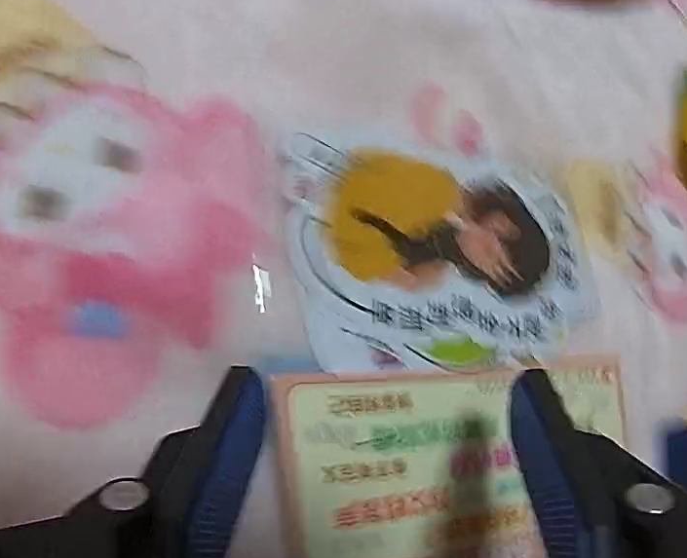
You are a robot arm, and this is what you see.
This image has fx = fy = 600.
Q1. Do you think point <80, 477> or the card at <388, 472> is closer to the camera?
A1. Point <80, 477>

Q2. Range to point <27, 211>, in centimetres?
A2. Approx. 10.8 centimetres

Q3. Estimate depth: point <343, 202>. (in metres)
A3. Approx. 0.144 metres

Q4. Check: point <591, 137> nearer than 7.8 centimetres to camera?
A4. No

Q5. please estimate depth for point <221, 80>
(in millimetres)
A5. Approx. 140 millimetres

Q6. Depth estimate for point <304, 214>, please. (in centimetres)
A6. Approx. 13.8 centimetres

